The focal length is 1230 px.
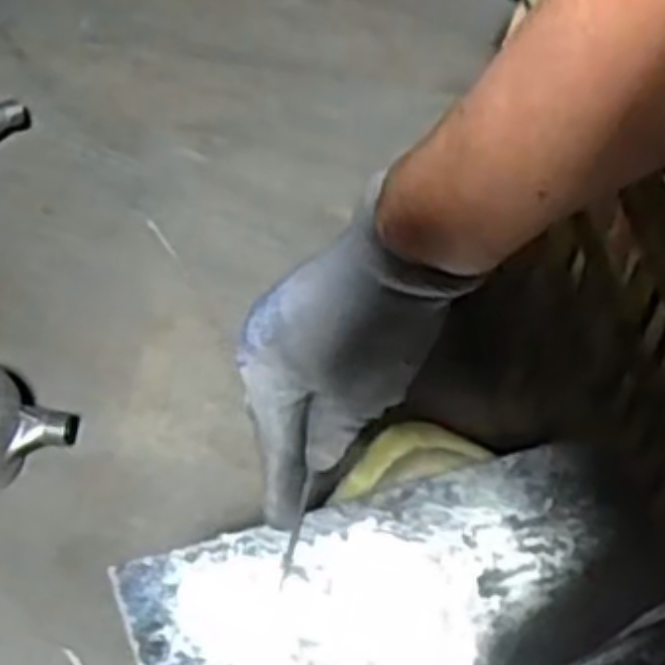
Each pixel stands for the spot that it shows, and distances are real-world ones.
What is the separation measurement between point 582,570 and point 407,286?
0.174 m

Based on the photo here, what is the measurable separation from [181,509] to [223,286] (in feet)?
0.760

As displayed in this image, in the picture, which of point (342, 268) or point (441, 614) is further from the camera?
point (441, 614)

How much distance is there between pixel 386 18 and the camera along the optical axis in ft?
4.192

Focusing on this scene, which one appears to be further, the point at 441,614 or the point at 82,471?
the point at 82,471

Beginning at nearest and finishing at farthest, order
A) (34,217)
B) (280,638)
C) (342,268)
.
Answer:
(342,268)
(280,638)
(34,217)

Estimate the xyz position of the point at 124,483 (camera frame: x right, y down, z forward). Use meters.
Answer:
(-0.154, 0.112, 0.906)

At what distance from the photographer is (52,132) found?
112.9 cm

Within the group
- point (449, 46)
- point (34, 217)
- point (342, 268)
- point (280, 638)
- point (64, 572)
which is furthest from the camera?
point (449, 46)

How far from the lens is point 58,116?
1142 millimetres

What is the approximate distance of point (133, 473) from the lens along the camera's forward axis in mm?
915

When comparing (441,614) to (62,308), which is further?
(62,308)

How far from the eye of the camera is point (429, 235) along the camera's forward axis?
427 millimetres

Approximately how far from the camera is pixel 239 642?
0.501m

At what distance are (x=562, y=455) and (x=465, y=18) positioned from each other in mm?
815

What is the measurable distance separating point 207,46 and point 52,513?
541 millimetres

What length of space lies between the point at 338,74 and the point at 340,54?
0.027m

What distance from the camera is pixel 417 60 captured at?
1.250 meters

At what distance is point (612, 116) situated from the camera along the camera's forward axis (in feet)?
1.256

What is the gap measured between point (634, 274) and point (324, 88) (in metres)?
0.543

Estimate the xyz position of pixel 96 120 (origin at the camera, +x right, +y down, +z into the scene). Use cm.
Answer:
(-22.2, -20.0, 114.5)

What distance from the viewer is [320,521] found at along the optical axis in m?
0.541

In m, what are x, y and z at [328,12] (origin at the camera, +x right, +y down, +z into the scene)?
(-0.004, -0.330, 1.272)
